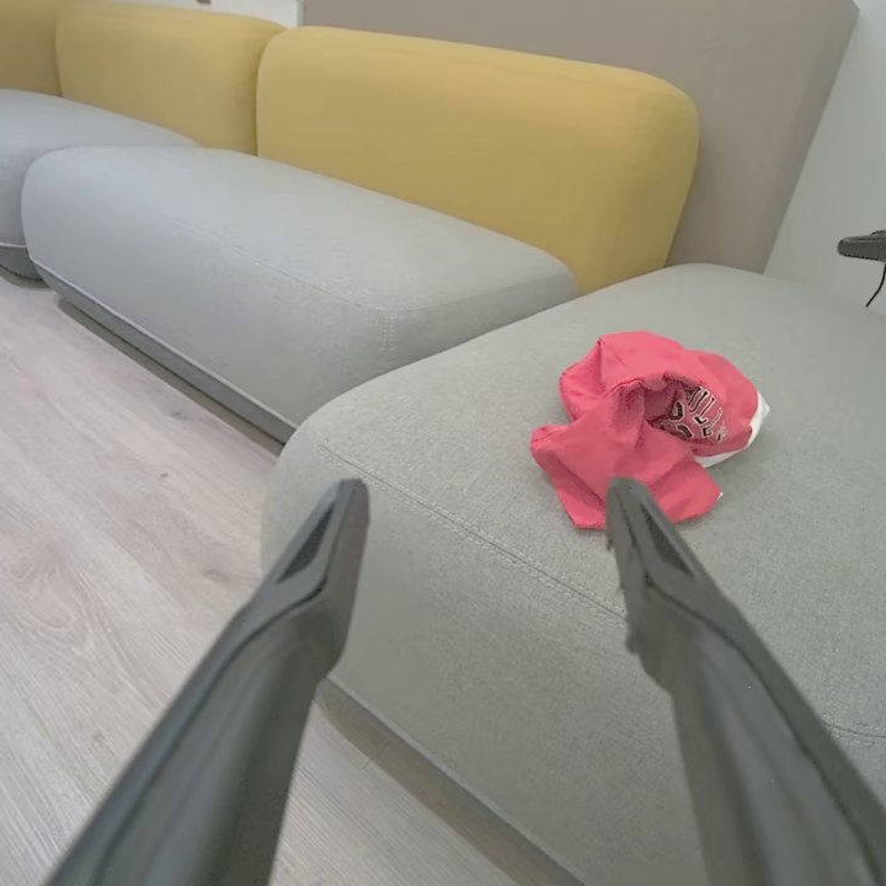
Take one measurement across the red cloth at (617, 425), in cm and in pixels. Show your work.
Actual span ≈ 12.1 cm
Endpoints: (563, 399), (704, 468)
Span in pixels = sqrt((704 - 563)^2 + (468 - 399)^2) = 157 px
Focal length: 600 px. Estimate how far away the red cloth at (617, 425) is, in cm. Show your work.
Distance from the camera = focal length * actual span / span in pixels = 600 * 12.1 / 157 = 46.2 cm
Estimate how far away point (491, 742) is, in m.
0.45
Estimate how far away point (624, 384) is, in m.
0.41
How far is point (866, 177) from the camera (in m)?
1.29
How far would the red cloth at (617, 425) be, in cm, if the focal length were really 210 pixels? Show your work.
Distance from the camera = focal length * actual span / span in pixels = 210 * 12.1 / 157 = 16.2 cm
